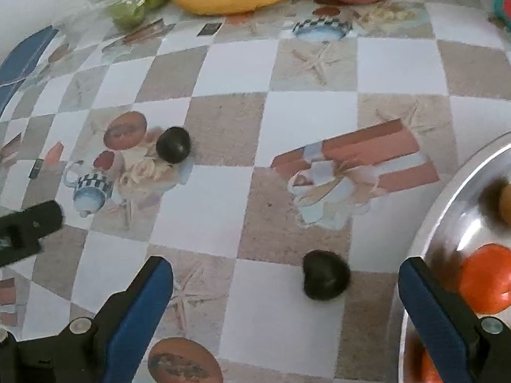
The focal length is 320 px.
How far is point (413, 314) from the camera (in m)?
0.095
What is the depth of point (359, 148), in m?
0.200
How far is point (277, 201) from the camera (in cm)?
19.7
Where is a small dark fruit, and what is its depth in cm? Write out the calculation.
Position in the image: (326, 270)
Opposite edges: (304, 275), (350, 275)
Size in pixels = 350 - 304 = 46 px
Real size: about 2.4 cm
Depth = focal length * real size / size in pixels = 320 * 2.4 / 46 = 16.7 cm
